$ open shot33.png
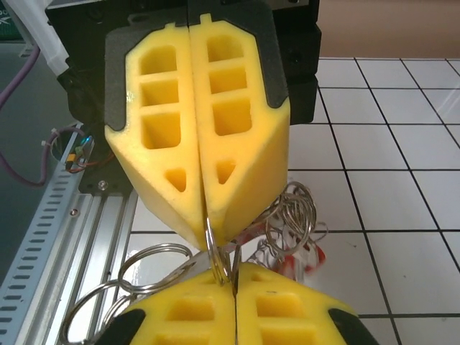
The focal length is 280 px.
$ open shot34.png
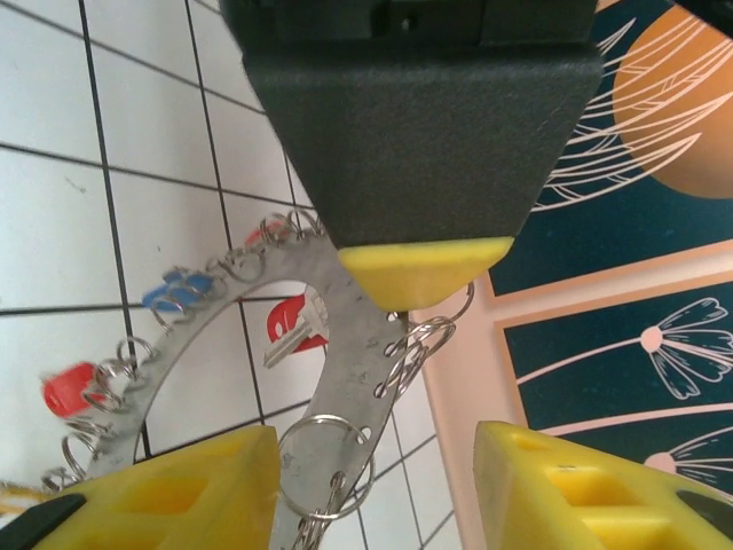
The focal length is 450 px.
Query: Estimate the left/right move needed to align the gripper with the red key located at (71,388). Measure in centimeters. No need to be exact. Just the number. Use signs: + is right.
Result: -16
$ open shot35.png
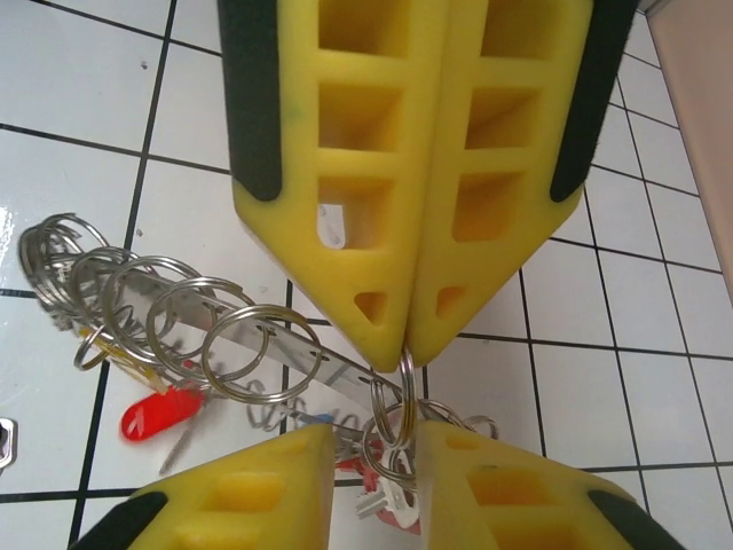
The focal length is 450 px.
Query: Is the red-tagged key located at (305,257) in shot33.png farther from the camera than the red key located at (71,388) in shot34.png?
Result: Yes.
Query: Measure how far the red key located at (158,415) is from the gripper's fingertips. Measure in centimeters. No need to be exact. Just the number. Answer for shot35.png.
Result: 19
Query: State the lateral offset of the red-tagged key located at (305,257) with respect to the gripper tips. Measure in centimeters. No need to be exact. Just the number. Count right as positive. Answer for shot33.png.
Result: 9
